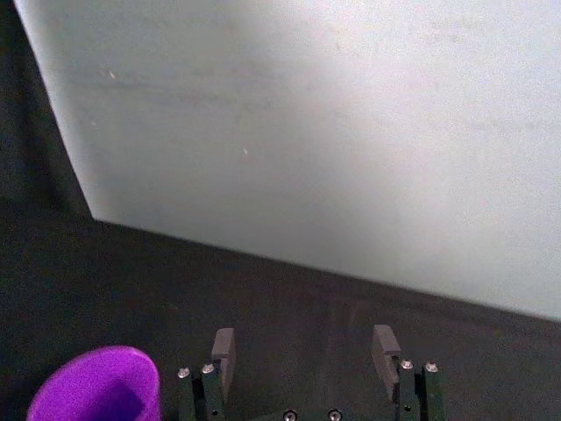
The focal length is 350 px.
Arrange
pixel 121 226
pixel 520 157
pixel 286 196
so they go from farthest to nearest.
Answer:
pixel 286 196, pixel 520 157, pixel 121 226

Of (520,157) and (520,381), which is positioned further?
(520,157)

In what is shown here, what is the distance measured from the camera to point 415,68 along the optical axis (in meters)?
0.560

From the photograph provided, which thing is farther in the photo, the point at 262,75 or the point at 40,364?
the point at 262,75

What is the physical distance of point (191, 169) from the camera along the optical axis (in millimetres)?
789

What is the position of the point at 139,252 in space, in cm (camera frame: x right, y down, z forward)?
(-18.5, 5.4, 45.5)

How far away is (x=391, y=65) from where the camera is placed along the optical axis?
0.569 metres

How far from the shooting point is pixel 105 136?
83.4 cm

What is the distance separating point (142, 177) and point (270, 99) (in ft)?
1.294

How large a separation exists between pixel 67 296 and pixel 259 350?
228mm

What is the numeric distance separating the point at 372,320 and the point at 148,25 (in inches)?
26.95

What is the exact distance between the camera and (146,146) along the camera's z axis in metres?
0.804

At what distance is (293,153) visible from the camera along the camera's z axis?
69.3cm

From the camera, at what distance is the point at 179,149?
0.778m

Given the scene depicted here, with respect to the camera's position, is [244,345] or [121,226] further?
[121,226]

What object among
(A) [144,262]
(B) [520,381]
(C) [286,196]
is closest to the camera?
(B) [520,381]

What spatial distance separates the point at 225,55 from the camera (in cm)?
65.5

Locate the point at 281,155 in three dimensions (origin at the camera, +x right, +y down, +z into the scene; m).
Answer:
(0.004, -0.112, 0.703)

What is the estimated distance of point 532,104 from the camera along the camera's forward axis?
0.529 m

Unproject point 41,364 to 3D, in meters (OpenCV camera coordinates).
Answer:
(-0.214, 0.138, 0.307)

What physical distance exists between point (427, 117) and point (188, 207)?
22.04 inches

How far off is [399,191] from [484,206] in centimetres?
15.0

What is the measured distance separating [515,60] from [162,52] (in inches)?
24.63
